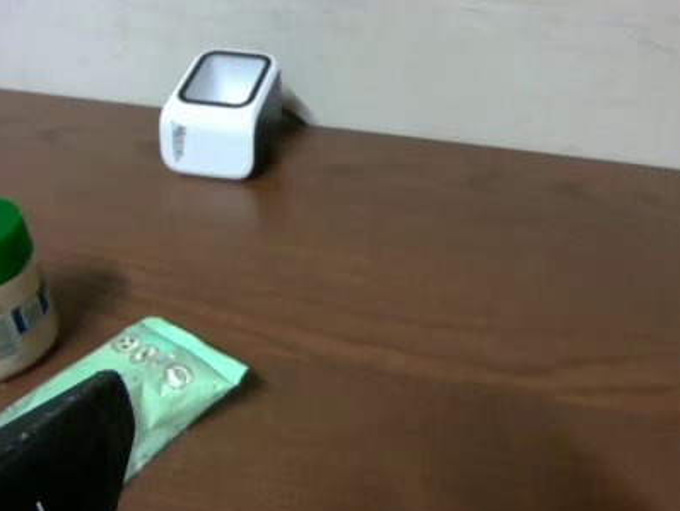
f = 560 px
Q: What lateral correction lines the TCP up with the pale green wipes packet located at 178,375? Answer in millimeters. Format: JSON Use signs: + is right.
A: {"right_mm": -116}
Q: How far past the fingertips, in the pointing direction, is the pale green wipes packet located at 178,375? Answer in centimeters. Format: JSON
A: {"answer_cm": 15.3}
